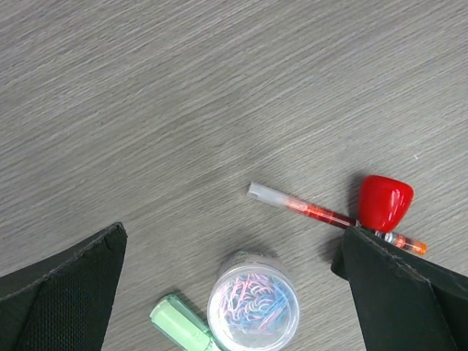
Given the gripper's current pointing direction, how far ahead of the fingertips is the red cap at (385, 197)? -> about 6.8 centimeters
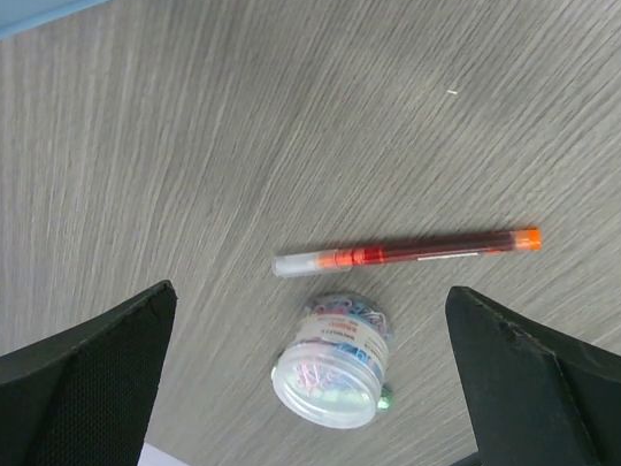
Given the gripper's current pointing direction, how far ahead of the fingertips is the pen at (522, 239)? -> about 5.1 centimeters
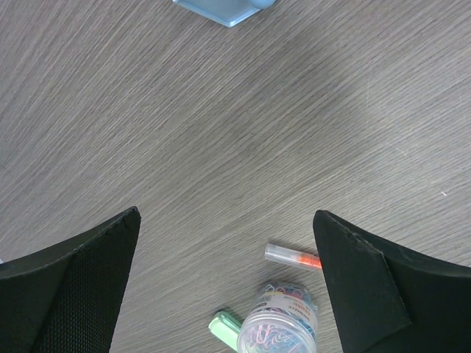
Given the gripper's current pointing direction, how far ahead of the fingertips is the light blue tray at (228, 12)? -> about 14.5 centimeters
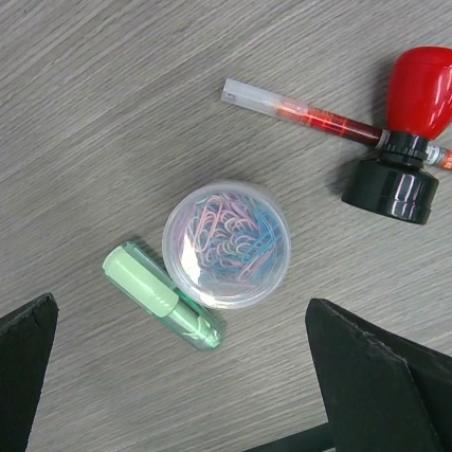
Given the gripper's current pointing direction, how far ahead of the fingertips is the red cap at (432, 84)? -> about 8.8 centimeters
